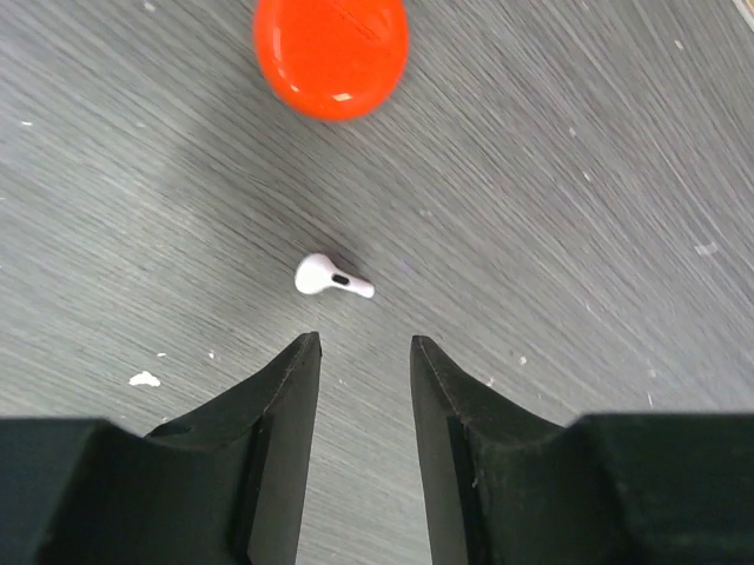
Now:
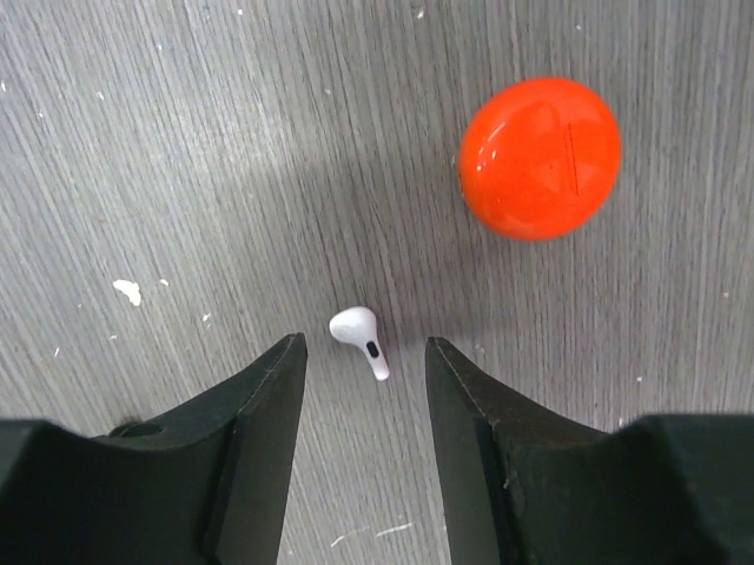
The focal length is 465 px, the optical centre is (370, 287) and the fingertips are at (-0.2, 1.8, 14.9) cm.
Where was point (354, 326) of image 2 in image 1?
[314, 274]
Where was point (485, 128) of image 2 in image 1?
[270, 50]
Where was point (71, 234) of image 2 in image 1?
[72, 375]
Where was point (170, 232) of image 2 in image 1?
[132, 318]
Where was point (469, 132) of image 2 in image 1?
[262, 63]
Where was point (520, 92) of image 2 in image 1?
out of view
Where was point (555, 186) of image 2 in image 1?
[357, 45]
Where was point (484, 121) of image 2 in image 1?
[265, 45]
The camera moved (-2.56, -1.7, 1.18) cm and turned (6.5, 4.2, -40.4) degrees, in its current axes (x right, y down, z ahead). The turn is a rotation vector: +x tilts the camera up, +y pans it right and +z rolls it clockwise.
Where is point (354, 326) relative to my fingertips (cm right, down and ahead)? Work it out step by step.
Match in image 1: (314, 274)
Lens distortion: small
Corrected for the turn = (314, 274) rotated by (-6.5, -4.2, 40.4) degrees = (286, 278)
Disparity in x = 286 - 354 = -68 px
Pixels from centre = 286 - 370 = -84 px
Depth = (focal length · move right - pixels from centre · move ahead) / disparity = (465 · (-2.56) - (-84) · 1.18) / (-68) = (-1190.4 - (-99.12)) / (-68) = -1091.28 / (-68) = 16.0 cm
Right of the camera = (x - centre x) · depth / focal length = (354 - 370) · 16.0 / 465 = -0.6 cm
Down from the camera = (y - centre y) · depth / focal length = (326 - 287) · 16.0 / 465 = 1.3 cm
Offset = (right, down, depth) - fingertips = (-0.6, 1.3, 16.0) - (-0.2, 1.8, 14.9) = (-0.4, -0.5, 1.1) cm
Between the fingers? maybe
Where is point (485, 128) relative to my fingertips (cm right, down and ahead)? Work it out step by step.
Match in image 1: (270, 50)
Lens distortion: small
Corrected for the turn = (270, 50) rotated by (-6.5, -4.2, 40.4) degrees = (396, 90)
Disparity in x = 396 - 485 = -89 px
Pixels from centre = 396 - 370 = 26 px
Depth = (focal length · move right - pixels from centre · move ahead) / disparity = (465 · (-2.56) - 26 · 1.18) / (-89) = (-1190.4 - 30.68) / (-89) = -1221.08 / (-89) = 13.7 cm
Right of the camera = (x - centre x) · depth / focal length = (485 - 370) · 13.7 / 465 = 3.4 cm
Down from the camera = (y - centre y) · depth / focal length = (128 - 287) · 13.7 / 465 = -4.7 cm
Offset = (right, down, depth) - fingertips = (3.4, -4.7, 13.7) - (-0.2, 1.8, 14.9) = (3.6, -6.5, -1.2) cm
Between the fingers? no
